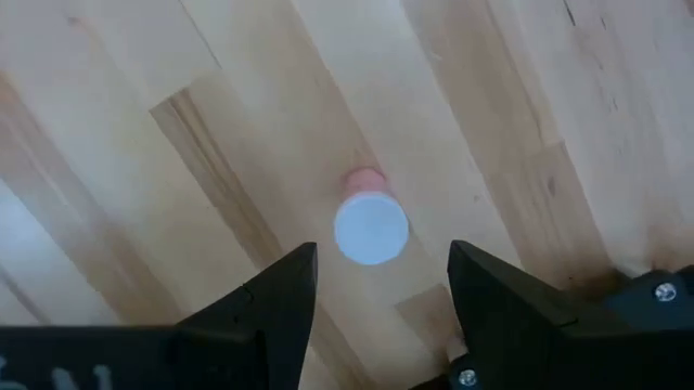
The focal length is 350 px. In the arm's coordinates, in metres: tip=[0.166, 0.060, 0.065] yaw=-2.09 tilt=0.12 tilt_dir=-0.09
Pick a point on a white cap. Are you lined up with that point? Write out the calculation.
White cap: at (371, 225)
Spot straight below the gripper: (384, 234)
Gap right in the picture ~ -0.004 m
Gap up in the picture ~ 0.003 m
Picture right, in the arm's axes = (cos(yaw), sin(yaw)) = (cos(-2.09), sin(-2.09)) = (-0.496, -0.868)
Picture up, in the arm's axes = (-sin(yaw), cos(yaw)) = (0.868, -0.496)
Move = gap right * picture right + gap up * picture up = -0.004 * (-0.496, -0.868) + 0.003 * (0.868, -0.496) = (0.005, 0.002) m
Target = tip + move = (0.166, 0.060) + (0.005, 0.002) = (0.171, 0.062) m
Distance to move = sqrt(0.005**2 + 0.002**2) = 0.005 m
Lined up (within 0.02 m)? 0.005 < 0.02, so yes
